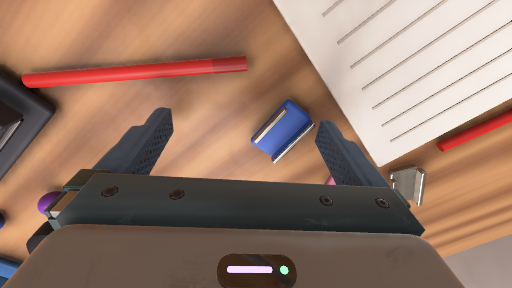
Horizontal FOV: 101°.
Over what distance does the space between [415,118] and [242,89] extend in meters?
0.15

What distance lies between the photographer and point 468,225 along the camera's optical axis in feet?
0.92

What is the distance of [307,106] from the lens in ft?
0.58

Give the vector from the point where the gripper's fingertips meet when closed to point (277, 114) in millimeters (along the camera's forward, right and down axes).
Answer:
(3, 24, -9)

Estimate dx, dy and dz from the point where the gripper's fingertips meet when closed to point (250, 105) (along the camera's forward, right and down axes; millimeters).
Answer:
(10, 2, -17)

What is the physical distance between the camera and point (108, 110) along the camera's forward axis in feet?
0.56

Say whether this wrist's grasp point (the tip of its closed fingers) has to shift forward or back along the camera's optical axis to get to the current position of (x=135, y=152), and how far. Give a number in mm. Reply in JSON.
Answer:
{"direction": "back", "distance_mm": 57}

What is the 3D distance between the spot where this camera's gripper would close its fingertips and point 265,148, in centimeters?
3.4

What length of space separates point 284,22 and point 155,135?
0.11 metres

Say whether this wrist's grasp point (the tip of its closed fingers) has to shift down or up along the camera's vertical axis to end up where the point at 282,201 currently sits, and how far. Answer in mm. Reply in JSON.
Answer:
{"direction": "down", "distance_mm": 33}

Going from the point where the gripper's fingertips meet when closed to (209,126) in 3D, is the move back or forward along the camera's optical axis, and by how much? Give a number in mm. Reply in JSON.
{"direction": "forward", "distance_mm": 19}

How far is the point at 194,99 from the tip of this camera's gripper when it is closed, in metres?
0.05

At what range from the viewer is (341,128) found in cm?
18.9

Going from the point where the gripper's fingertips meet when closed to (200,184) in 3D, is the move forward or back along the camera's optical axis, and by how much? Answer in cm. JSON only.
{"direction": "back", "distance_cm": 8.9}

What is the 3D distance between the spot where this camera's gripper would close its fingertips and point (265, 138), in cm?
2.6

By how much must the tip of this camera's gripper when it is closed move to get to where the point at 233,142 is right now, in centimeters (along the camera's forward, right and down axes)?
(2.9, -1.4, 1.3)

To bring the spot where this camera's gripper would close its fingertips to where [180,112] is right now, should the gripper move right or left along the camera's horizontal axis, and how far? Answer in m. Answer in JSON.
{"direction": "left", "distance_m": 0.055}

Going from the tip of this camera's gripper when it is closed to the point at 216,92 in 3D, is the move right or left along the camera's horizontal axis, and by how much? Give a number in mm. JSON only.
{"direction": "left", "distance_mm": 24}

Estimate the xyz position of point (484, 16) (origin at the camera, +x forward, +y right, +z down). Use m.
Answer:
(0.140, 0.151, -0.084)

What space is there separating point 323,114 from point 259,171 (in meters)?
0.08
